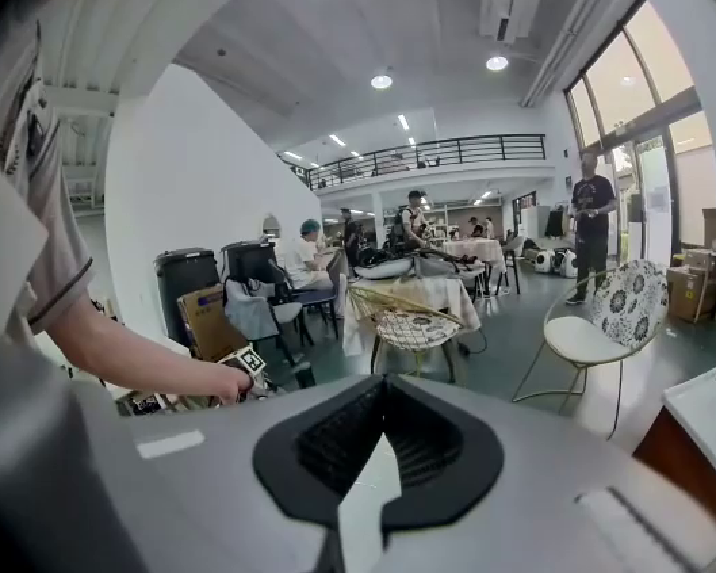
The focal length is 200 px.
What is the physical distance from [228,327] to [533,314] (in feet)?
9.917

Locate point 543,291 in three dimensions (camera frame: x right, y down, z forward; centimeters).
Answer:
(252.3, 10.6, 214.4)

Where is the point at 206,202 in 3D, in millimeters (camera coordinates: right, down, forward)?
(-1965, -1030, 2249)

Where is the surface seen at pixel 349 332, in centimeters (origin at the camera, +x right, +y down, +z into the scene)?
(-5.2, 28.0, 124.0)

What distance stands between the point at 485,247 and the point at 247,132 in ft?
13.209

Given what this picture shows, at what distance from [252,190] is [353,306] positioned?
2.950 metres

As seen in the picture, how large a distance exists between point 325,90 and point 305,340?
657.7 centimetres

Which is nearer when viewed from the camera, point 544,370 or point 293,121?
point 544,370

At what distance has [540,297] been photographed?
6.591 feet

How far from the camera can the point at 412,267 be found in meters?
1.143

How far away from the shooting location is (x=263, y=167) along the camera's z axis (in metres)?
3.147

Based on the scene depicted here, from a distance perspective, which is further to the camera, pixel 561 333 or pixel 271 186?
pixel 271 186

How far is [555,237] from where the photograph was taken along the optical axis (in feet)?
11.857

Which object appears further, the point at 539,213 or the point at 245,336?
the point at 539,213

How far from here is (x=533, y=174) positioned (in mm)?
3830

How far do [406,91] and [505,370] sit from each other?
6751 mm

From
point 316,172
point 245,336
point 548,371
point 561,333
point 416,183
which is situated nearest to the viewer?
point 561,333

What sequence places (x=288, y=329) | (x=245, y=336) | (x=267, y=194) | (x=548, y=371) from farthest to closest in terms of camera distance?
1. (x=267, y=194)
2. (x=288, y=329)
3. (x=245, y=336)
4. (x=548, y=371)

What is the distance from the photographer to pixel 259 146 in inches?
117.98

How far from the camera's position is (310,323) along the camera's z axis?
8.165 ft

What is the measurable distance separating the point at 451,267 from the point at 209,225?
2.828m

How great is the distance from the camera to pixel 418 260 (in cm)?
109.8

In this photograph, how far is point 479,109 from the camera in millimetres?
3926
